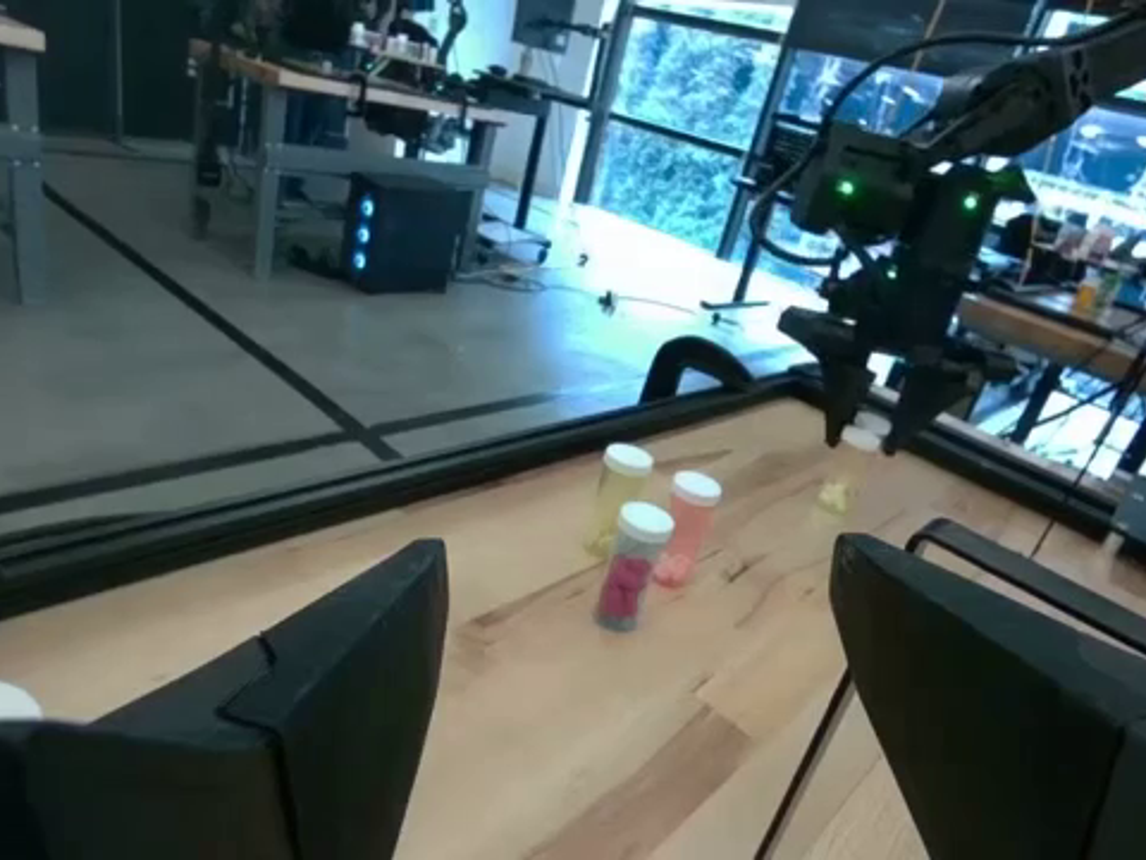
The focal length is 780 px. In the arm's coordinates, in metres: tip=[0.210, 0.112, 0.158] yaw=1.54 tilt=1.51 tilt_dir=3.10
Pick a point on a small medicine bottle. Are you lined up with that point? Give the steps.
Small medicine bottle: pixel (626, 462)
Spot straight below the gripper: below the picture
Offset right in the picture ≈ 0.049 m
Offset up in the picture ≈ 0.286 m
Picture right, in the arm's axes = (cos(yaw), sin(yaw)) = (cos(1.54), sin(1.54)) = (0.031, 1.000)
Picture up, in the arm's axes = (-sin(yaw), cos(yaw)) = (-1.000, 0.031)
Move = offset right · picture right + offset up · picture up = 0.049 · (0.031, 1.000) + 0.286 · (-1.000, 0.031) = (-0.284, 0.058) m
Target = tip + move = (0.210, 0.112) + (-0.284, 0.058) = (-0.074, 0.170) m
Distance to move = √((-0.284)² + 0.058²) = 0.290 m
Lined up (within 0.02 m)? 0.290 ≥ 0.02, so no
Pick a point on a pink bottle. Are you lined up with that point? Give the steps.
Pink bottle: pixel (695, 490)
Spot straight below the gripper: below the picture
Offset right in the picture ≈ 0.087 m
Offset up in the picture ≈ 0.272 m
Picture right, in the arm's axes = (cos(yaw), sin(yaw)) = (cos(1.54), sin(1.54)) = (0.031, 1.000)
Picture up, in the arm's axes = (-sin(yaw), cos(yaw)) = (-1.000, 0.031)
Move = offset right · picture right + offset up · picture up = 0.087 · (0.031, 1.000) + 0.272 · (-1.000, 0.031) = (-0.269, 0.095) m
Target = tip + move = (0.210, 0.112) + (-0.269, 0.095) = (-0.059, 0.207) m
Distance to move = √((-0.269)² + 0.095²) = 0.285 m
Lined up (within 0.02 m)? 0.285 ≥ 0.02, so no
